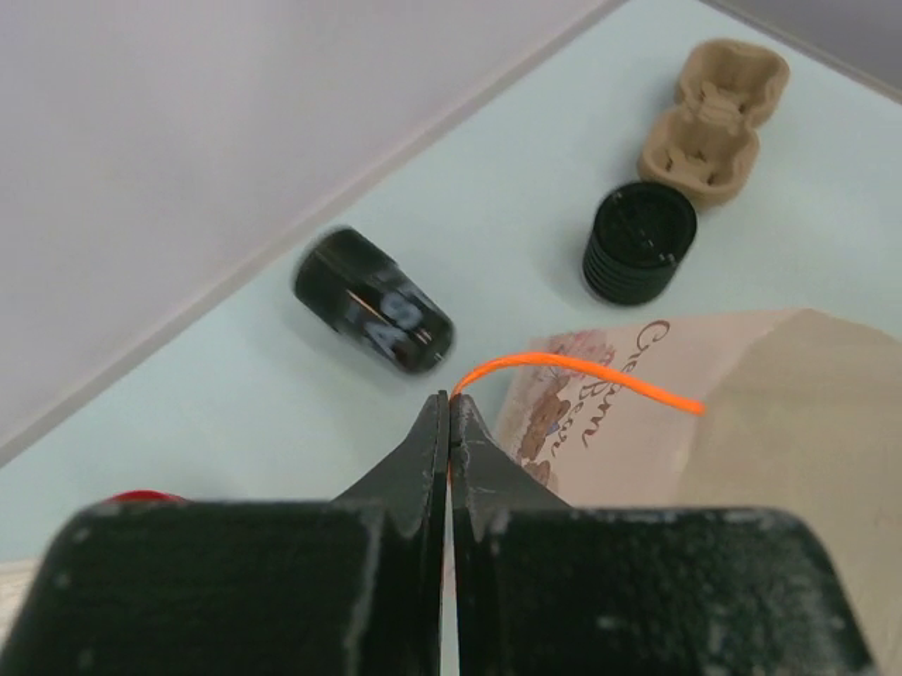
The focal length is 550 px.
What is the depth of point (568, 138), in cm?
65.4
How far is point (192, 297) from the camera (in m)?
0.631
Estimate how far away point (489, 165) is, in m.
0.652
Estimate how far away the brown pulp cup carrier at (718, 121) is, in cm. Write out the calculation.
Physical size ≈ 9.3 cm
Endpoints: (677, 101), (758, 141)
Apparent size = √((758 - 677)² + (141 - 101)²) = 90 px
Distance from the camera = focal length · physical size / apparent size = 550 · 9.3 / 90 = 56.8 cm
